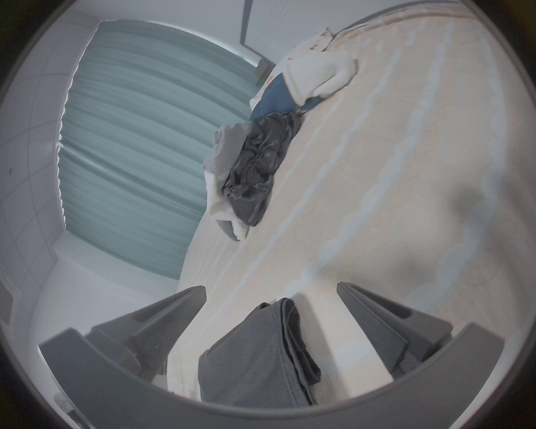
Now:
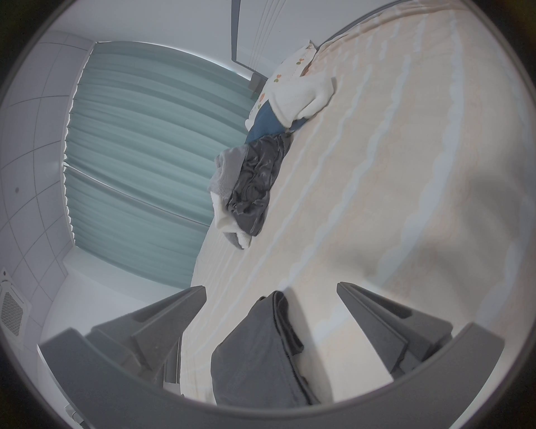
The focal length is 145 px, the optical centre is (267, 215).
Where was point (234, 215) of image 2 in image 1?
[230, 200]
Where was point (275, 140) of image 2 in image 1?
[285, 118]
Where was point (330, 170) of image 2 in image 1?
[359, 148]
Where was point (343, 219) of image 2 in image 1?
[384, 206]
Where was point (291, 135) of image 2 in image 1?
[302, 116]
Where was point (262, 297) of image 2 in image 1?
[264, 304]
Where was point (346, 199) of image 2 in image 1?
[387, 182]
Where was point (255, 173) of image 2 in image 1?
[258, 153]
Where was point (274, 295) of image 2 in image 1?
[282, 304]
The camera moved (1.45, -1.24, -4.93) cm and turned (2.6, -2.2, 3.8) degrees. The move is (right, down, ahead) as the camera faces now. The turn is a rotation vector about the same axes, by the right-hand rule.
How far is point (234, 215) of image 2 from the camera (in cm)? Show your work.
Same point in image 1: (230, 200)
Lens distortion: small
Corrected for the turn = (230, 200) rotated by (-2.6, 2.2, -3.8) degrees = (235, 209)
Shift in y = 209 - 215 = -6 px, too small to triangulate
Estimated depth ~ 32.4 cm
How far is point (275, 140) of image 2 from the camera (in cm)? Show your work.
Same point in image 1: (285, 118)
Lens distortion: too large to triangulate
Estimated depth ~ 33.3 cm
